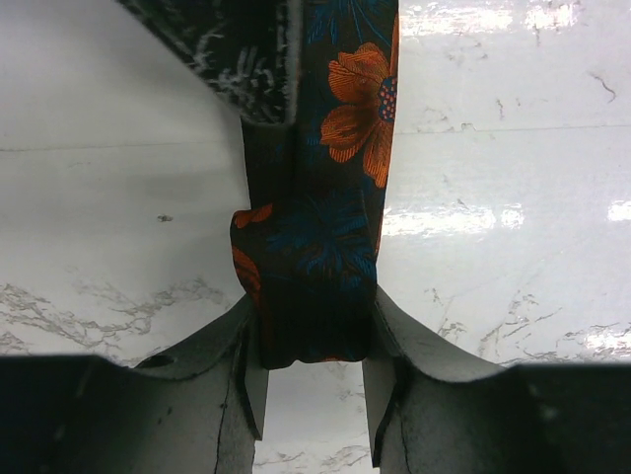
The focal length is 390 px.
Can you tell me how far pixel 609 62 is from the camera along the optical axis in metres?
0.130

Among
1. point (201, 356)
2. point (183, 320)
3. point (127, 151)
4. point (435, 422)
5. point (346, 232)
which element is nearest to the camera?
point (435, 422)

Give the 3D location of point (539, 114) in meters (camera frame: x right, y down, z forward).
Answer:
(0.077, -0.044, 0.135)

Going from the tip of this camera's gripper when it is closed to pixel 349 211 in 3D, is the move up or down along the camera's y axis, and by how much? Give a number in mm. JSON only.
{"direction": "up", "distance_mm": 26}

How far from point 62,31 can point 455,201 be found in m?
0.146

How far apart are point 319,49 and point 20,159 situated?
11.4cm

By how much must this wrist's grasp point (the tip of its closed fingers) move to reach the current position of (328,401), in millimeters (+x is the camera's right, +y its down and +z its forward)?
(5, 53, 21)

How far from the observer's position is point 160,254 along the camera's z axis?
0.149 metres

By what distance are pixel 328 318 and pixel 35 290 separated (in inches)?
4.88

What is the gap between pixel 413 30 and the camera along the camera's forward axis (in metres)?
0.126

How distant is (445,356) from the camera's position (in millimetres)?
76

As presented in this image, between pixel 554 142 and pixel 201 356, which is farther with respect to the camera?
pixel 554 142

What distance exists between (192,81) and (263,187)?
4.3 centimetres

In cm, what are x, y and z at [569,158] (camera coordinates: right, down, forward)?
(9.0, -2.9, 13.9)

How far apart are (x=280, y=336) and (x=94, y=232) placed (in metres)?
0.087

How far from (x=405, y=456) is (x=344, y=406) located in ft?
0.343

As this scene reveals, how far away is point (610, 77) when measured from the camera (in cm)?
13.1

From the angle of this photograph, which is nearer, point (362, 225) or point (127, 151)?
point (362, 225)

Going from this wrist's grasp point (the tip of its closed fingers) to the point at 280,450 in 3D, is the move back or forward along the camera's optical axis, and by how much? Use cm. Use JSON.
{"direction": "forward", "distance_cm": 2.9}

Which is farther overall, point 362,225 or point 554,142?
point 554,142

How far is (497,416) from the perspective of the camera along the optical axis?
4.0 cm

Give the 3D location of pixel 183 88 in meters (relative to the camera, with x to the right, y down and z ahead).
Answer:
(-0.047, -0.051, 0.131)

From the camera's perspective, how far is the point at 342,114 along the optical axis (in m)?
0.123

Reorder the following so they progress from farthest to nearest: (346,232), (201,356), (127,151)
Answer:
(127,151) → (346,232) → (201,356)

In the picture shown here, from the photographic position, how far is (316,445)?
178 millimetres

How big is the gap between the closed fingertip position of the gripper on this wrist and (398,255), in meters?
0.034

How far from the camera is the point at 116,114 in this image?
0.133 meters
